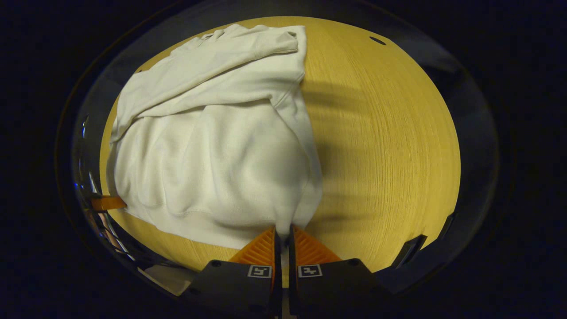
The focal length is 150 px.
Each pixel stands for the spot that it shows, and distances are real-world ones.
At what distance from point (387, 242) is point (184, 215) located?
0.269 meters

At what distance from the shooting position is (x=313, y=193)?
134mm

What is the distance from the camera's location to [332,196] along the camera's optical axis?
0.140 metres

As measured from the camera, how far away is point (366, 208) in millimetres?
137

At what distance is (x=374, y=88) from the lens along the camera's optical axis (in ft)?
0.493

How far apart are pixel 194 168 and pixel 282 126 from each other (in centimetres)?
10.6

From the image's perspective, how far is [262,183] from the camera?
131mm

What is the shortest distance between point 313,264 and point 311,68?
246mm

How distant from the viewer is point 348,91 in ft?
0.495

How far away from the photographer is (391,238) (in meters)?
0.130

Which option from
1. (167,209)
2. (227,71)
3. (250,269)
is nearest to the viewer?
(250,269)

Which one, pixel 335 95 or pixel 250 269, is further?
pixel 335 95

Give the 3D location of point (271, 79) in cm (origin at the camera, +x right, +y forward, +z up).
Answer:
(-1.4, 13.2, 10.4)

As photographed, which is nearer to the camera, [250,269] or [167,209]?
[250,269]

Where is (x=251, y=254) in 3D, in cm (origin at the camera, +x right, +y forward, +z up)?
(-2.5, 8.4, -7.7)

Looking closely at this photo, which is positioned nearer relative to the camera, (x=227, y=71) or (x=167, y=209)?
(x=167, y=209)

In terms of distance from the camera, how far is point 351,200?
0.139 metres

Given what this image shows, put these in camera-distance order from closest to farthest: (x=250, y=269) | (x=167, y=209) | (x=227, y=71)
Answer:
1. (x=250, y=269)
2. (x=167, y=209)
3. (x=227, y=71)

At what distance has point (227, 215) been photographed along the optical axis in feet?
0.406

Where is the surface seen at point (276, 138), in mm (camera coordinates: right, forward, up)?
(-8, 138, 27)

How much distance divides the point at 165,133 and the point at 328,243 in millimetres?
255

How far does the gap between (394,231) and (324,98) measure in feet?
0.732

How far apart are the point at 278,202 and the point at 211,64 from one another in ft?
0.815
